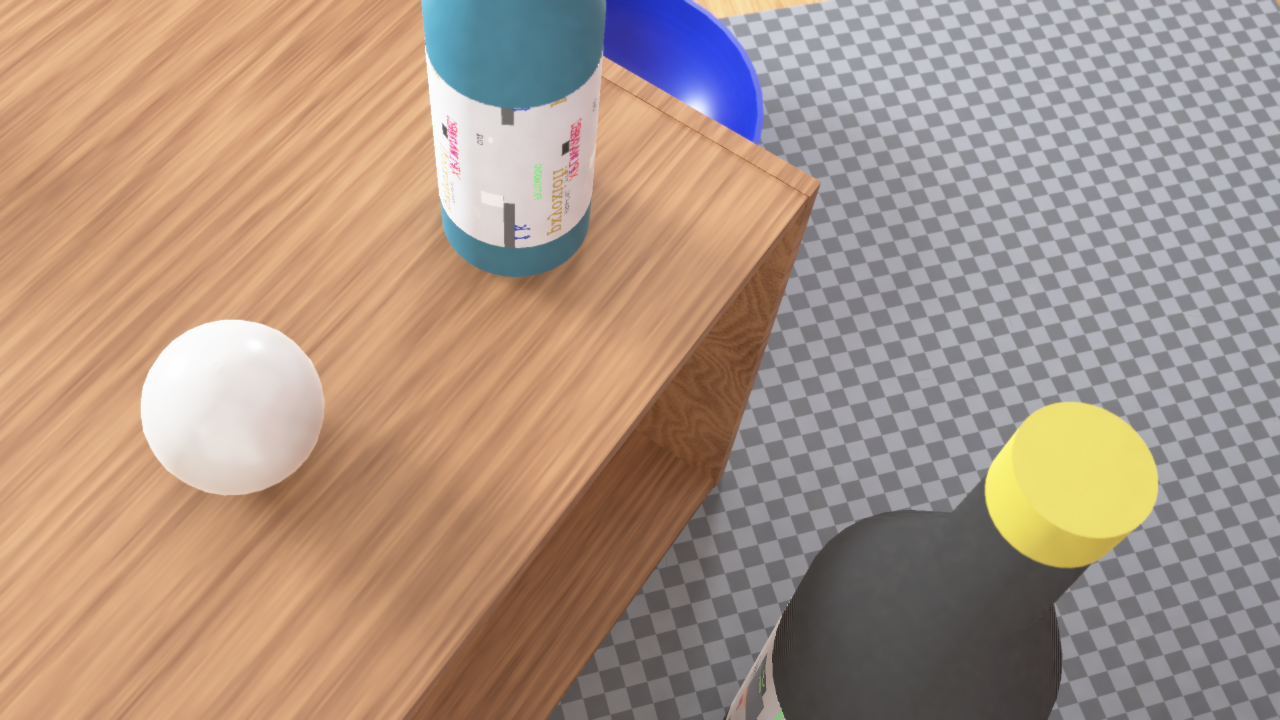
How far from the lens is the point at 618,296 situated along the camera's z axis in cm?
36.5

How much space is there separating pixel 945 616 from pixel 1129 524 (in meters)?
0.066

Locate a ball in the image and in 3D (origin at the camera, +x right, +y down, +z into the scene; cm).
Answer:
(232, 407), at (-9.3, 1.1, 29.5)

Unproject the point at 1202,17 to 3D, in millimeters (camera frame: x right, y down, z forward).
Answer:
(327, -199, 748)

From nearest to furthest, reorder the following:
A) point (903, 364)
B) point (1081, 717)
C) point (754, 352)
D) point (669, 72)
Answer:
point (754, 352)
point (1081, 717)
point (903, 364)
point (669, 72)

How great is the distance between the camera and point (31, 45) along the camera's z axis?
0.392 m

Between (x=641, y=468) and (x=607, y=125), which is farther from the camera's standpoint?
(x=641, y=468)

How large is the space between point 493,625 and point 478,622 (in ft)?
0.731

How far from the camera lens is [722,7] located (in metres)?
1.658

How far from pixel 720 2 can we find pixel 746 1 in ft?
0.113

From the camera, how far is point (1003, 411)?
611mm

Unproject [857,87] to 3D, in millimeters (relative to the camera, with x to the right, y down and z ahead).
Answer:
(118, -148, 701)

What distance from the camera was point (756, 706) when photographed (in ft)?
1.362

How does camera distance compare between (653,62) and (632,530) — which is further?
(653,62)

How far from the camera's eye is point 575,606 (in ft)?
1.775

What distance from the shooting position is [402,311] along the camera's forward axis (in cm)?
35.7

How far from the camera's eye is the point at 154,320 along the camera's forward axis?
1.147 feet

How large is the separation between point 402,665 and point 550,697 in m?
0.222
